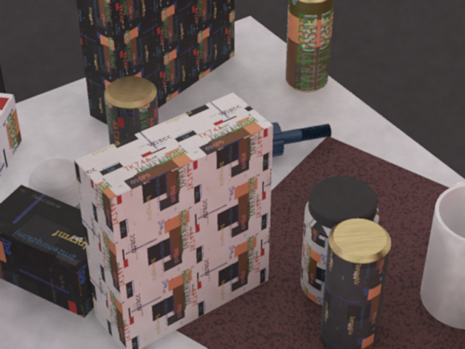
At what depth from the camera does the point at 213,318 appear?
37.40 inches

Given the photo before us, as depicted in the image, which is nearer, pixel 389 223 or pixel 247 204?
pixel 247 204

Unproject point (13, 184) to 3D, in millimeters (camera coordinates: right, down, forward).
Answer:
(-242, 11, 1101)

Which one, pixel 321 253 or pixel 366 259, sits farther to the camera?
pixel 321 253

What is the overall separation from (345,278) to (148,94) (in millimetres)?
294

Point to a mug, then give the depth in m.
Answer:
(447,260), 0.898 m

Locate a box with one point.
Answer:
(45, 249)

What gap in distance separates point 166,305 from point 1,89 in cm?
141.9

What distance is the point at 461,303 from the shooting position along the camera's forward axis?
919mm

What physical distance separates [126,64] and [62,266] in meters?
0.290

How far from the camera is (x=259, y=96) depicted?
122.3cm

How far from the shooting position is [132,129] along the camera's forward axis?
100.9cm

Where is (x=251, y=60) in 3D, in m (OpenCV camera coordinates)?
(0.025, -0.146, 1.282)

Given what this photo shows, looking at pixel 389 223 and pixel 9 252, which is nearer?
pixel 9 252

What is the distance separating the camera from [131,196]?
31.55 inches

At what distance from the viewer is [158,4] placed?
111.8 cm

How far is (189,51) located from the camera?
3.955ft

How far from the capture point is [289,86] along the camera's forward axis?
123.8cm

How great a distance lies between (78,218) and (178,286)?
0.412ft
